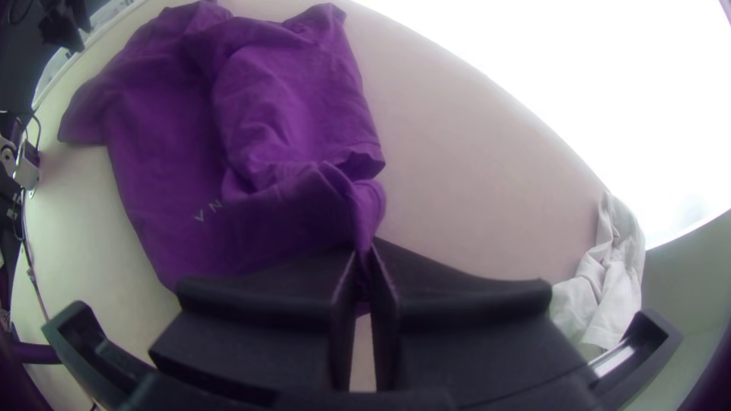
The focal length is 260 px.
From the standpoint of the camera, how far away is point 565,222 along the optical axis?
0.270m

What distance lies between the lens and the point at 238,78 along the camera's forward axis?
0.721 feet

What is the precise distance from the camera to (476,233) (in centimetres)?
24.8

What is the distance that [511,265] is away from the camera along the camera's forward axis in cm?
23.7

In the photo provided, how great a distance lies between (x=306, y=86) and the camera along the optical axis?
0.249m

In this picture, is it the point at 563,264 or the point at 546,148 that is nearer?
the point at 563,264

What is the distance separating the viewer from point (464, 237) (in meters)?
0.245

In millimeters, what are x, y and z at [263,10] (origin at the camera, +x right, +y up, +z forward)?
(-178, 284, 362)

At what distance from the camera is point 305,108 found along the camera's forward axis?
23.5cm

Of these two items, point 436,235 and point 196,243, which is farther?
point 436,235

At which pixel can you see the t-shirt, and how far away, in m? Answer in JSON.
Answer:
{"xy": [288, 115], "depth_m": 0.215}

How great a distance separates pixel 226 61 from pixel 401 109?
0.693 feet

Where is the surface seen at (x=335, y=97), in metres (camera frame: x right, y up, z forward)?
(-0.030, 0.074, 0.245)

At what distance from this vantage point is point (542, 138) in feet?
1.062

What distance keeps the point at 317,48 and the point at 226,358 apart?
11.98 inches

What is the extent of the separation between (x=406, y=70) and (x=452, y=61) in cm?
8.8

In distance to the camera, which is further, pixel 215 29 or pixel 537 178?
pixel 537 178

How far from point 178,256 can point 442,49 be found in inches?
16.94
